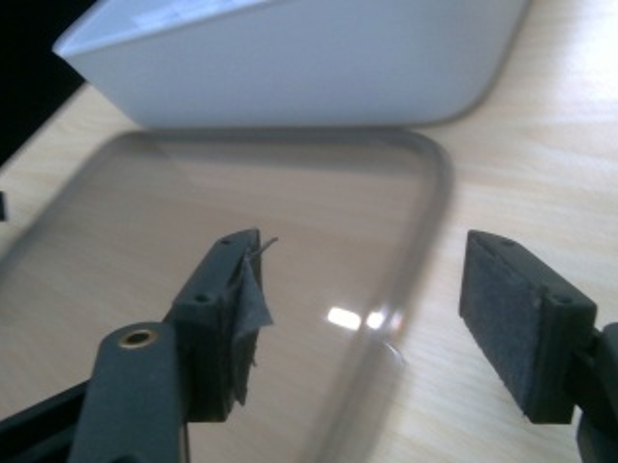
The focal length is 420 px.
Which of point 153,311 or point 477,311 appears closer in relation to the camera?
point 477,311

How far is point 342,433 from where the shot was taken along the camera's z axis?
0.141 meters

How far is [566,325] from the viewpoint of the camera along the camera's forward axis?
2.68 inches

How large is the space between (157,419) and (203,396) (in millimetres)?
22

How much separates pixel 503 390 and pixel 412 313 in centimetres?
4.0

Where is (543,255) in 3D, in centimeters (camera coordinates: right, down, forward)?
(8.1, 0.8, 14.2)

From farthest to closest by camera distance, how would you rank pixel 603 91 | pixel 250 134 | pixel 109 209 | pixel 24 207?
pixel 24 207
pixel 109 209
pixel 250 134
pixel 603 91

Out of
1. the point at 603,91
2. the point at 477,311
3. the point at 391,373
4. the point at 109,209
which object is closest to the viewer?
the point at 477,311

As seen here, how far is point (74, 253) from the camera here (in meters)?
0.296

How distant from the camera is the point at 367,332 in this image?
0.157 metres

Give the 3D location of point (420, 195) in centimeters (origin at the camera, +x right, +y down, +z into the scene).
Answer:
(4.9, -1.6, 18.3)

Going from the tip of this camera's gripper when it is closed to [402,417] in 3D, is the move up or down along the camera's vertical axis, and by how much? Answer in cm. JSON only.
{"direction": "down", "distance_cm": 5.4}

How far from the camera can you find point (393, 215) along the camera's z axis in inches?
7.22

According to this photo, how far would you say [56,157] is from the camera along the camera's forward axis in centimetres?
42.7

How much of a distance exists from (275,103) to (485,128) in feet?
0.383

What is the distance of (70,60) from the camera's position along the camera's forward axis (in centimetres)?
30.4

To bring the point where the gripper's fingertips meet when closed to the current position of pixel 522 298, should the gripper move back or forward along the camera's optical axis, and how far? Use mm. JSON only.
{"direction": "back", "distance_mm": 37}

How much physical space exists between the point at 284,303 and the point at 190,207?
11.0 cm

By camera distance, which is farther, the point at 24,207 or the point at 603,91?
the point at 24,207

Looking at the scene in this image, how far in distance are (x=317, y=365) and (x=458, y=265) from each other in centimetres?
6.5

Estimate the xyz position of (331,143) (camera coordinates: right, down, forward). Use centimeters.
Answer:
(1.3, -4.9, 23.2)

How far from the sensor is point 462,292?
0.353ft

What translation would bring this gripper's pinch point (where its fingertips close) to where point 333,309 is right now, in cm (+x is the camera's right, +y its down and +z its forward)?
(-0.3, 2.5, 5.8)

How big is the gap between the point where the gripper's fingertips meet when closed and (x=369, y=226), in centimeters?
7.6

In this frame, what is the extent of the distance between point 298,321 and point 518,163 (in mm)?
112

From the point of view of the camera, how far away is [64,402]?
63mm
